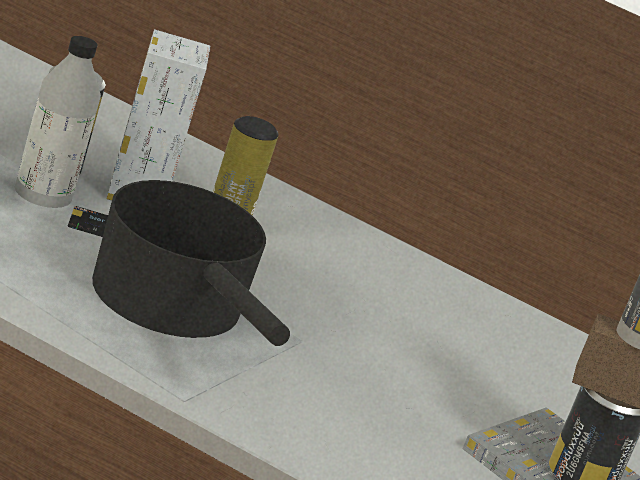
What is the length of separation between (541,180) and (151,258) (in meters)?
3.139

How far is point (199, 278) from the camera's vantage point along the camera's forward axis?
2124mm

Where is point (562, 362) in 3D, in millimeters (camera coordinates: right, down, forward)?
(280, 141, 2370)

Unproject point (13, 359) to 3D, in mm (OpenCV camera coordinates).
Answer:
(-553, 216, 3712)

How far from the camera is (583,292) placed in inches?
183.86

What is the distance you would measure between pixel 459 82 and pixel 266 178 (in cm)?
308.1

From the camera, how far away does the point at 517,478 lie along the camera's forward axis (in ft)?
6.861

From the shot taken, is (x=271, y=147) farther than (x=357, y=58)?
No

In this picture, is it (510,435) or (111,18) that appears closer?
(510,435)

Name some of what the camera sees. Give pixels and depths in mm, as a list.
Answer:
- pot [177,280]: 2123 mm
- can [246,161]: 2351 mm

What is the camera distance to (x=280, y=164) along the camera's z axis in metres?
4.784

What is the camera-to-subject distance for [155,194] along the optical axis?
225.1 centimetres

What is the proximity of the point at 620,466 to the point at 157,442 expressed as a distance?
1.650m

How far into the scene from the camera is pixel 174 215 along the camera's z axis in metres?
2.272

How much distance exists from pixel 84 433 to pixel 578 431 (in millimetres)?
1652

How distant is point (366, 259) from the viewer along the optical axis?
96.47 inches

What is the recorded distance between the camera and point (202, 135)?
479.5 cm

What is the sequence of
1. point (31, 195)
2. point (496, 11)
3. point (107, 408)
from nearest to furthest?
point (31, 195)
point (107, 408)
point (496, 11)
